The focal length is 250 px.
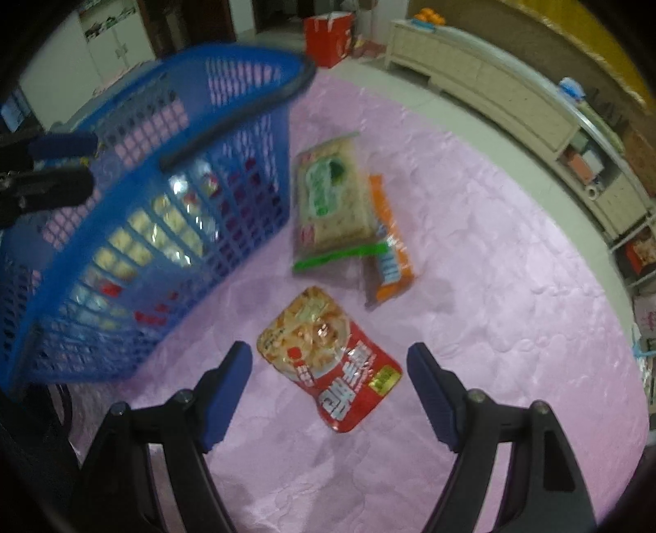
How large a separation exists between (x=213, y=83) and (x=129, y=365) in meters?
0.219

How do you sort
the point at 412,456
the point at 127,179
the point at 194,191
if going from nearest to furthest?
the point at 127,179
the point at 194,191
the point at 412,456

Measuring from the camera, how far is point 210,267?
0.474 ft

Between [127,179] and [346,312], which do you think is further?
[346,312]

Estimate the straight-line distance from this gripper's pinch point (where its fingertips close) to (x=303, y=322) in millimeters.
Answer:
29

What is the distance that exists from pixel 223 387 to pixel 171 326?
0.105m

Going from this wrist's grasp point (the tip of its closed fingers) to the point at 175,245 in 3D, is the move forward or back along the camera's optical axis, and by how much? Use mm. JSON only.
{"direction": "back", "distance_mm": 25}

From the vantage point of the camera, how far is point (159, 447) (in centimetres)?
11.9

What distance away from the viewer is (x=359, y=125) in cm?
23.0

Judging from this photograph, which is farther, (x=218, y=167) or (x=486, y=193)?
(x=486, y=193)

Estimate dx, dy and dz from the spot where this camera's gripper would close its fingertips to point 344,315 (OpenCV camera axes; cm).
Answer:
(0.9, -1.3, 2.7)

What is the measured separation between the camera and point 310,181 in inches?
6.83

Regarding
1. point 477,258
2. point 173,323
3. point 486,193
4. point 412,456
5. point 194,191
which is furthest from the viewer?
point 486,193

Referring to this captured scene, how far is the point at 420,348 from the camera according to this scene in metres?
0.101

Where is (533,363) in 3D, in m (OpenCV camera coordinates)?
(0.162, 0.068, 0.141)

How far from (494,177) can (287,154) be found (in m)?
0.217

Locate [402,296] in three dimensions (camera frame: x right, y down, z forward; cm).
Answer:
(4.9, 1.2, 16.3)

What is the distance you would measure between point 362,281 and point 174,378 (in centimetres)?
14.8

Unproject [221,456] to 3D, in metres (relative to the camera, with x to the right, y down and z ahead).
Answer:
(-0.070, 0.116, 0.122)

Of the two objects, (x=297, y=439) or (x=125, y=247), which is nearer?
(x=125, y=247)

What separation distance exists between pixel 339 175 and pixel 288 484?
0.209 m

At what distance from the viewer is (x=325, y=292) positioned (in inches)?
6.40

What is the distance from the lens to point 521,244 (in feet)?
0.587

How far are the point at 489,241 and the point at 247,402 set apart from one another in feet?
0.723

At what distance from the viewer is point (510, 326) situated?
15.4cm

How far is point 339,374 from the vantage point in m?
0.141

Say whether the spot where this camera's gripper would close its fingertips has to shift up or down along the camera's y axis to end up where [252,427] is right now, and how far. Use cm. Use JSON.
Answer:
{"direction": "down", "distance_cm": 5.7}
